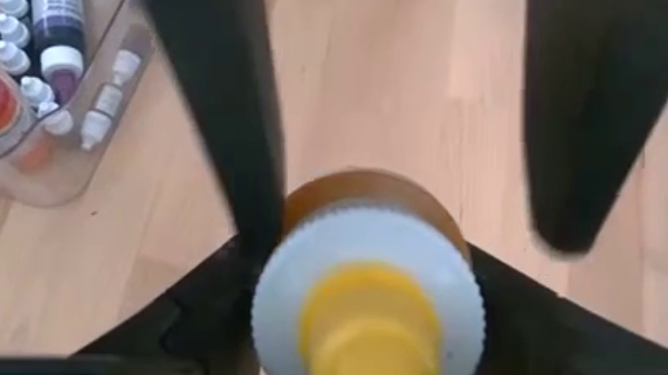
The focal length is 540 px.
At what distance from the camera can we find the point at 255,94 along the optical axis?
0.203 feet

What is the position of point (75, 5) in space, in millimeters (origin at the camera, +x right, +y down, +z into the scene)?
(-185, -130, 363)

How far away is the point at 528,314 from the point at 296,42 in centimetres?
36.0

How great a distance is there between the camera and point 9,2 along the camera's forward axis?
1.153ft

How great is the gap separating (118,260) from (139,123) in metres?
0.099

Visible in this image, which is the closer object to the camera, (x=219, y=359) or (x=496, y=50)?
(x=219, y=359)

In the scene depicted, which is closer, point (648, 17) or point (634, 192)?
point (648, 17)

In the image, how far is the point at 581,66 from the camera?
0.076m

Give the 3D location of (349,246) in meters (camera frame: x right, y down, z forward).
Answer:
(0.002, 0.007, 0.067)

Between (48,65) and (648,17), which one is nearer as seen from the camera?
(648,17)

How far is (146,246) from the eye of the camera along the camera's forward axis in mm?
344

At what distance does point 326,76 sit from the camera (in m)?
0.398

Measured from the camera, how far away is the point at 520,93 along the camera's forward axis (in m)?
0.406

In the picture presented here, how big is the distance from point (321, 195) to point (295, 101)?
0.313 m

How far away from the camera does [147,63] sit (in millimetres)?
385

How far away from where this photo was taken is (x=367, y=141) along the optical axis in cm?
38.3

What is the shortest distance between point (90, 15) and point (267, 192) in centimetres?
39.5

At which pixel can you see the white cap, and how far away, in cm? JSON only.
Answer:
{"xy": [280, 311], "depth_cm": 6.7}
